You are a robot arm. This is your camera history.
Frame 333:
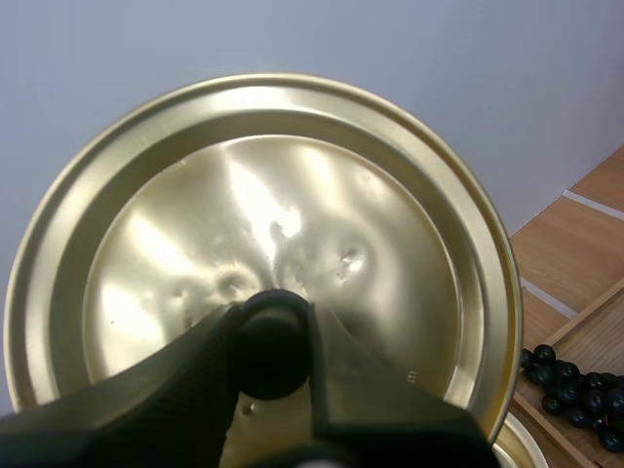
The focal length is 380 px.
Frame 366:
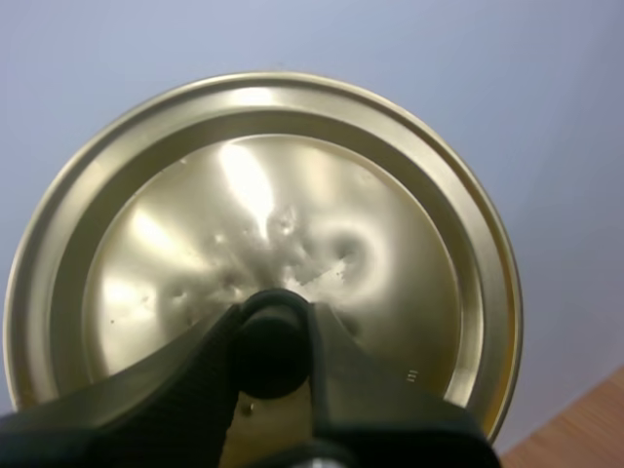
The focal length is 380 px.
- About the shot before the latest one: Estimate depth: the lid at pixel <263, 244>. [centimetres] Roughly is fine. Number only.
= 15
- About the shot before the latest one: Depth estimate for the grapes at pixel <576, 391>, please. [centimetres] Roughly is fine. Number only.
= 37
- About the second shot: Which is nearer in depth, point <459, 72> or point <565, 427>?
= point <459, 72>
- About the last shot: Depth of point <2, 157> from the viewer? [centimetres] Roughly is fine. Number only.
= 27
